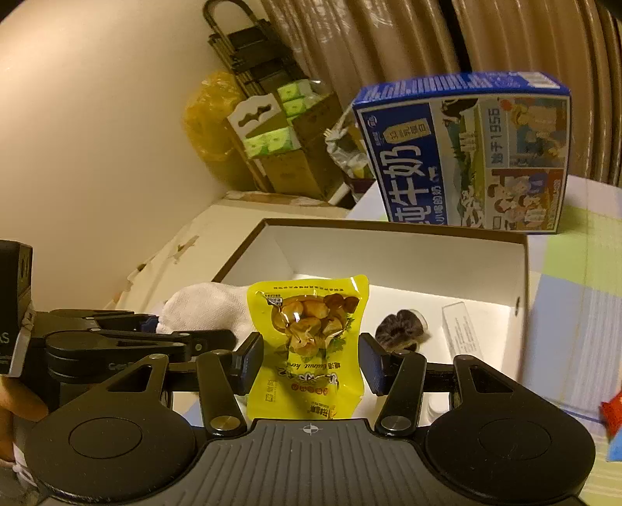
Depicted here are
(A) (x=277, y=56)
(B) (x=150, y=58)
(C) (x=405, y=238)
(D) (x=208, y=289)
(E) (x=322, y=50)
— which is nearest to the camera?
(D) (x=208, y=289)

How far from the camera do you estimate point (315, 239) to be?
388mm

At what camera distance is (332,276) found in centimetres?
44.0

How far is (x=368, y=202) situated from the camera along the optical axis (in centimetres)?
55.2

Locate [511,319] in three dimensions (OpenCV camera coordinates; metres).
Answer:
(0.228, 0.057, 0.272)

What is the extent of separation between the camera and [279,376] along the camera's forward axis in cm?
14.6

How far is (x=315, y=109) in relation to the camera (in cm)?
109.9

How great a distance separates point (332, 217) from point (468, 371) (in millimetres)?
1025

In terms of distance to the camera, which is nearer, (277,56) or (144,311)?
(144,311)

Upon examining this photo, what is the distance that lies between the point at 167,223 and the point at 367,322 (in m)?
1.469

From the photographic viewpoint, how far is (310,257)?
430 millimetres

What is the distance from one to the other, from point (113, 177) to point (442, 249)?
1.525m

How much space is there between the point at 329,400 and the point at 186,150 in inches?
64.12

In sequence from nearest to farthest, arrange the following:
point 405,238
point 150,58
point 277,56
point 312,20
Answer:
point 405,238 < point 150,58 < point 312,20 < point 277,56

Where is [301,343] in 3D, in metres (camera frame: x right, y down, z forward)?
(-0.005, 0.038, 0.148)

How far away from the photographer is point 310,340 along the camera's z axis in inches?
5.84

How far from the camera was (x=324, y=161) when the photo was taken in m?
1.196

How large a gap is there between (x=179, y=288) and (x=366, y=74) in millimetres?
1477

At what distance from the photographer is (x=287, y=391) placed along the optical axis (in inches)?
5.64

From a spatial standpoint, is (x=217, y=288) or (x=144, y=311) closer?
(x=217, y=288)

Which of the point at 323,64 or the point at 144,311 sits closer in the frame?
the point at 144,311

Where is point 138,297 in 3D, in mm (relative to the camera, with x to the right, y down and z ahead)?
(-849, 136, 1252)
